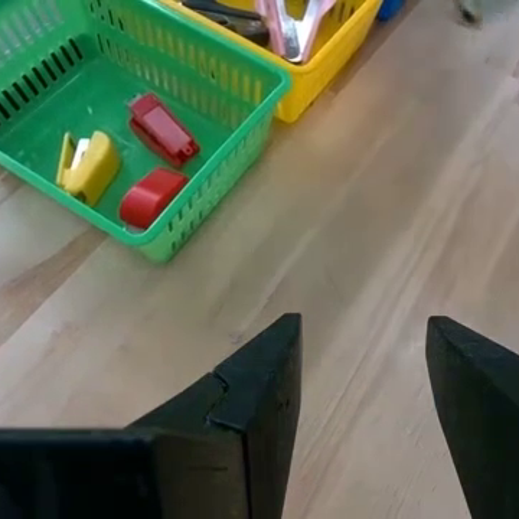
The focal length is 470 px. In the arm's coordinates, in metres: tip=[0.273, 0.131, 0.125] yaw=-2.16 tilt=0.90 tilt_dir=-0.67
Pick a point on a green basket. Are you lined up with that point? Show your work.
Green basket: at (30, 71)
Going straight down, the gripper lands at: (323, 440)
Offset right in the picture ≈ -0.168 m
Offset up in the picture ≈ 0.185 m
Picture right, in the arm's axes = (cos(yaw), sin(yaw)) = (cos(-2.16), sin(-2.16)) = (-0.556, -0.831)
Picture up, in the arm's axes = (-sin(yaw), cos(yaw)) = (0.831, -0.556)
Move = offset right * picture right + offset up * picture up = -0.168 * (-0.556, -0.831) + 0.185 * (0.831, -0.556) = (0.247, 0.037) m
Target = tip + move = (0.273, 0.131) + (0.247, 0.037) = (0.520, 0.168) m
Length of the move = sqrt(0.247^2 + 0.037^2) = 0.250 m
Lined up (within 0.02 m)? 0.250 >= 0.02, so no
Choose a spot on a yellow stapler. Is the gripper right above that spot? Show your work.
Yellow stapler: at (88, 160)
Going straight down, the gripper lands at: (323, 440)
Offset right in the picture ≈ -0.123 m
Offset up in the picture ≈ 0.127 m
Picture right, in the arm's axes = (cos(yaw), sin(yaw)) = (cos(-2.16), sin(-2.16)) = (-0.556, -0.831)
Picture up, in the arm's axes = (-sin(yaw), cos(yaw)) = (0.831, -0.556)
Move = offset right * picture right + offset up * picture up = -0.123 * (-0.556, -0.831) + 0.127 * (0.831, -0.556) = (0.174, 0.032) m
Target = tip + move = (0.273, 0.131) + (0.174, 0.032) = (0.447, 0.163) m
Length of the move = sqrt(0.174^2 + 0.032^2) = 0.177 m
Lined up (within 0.02 m)? 0.177 >= 0.02, so no
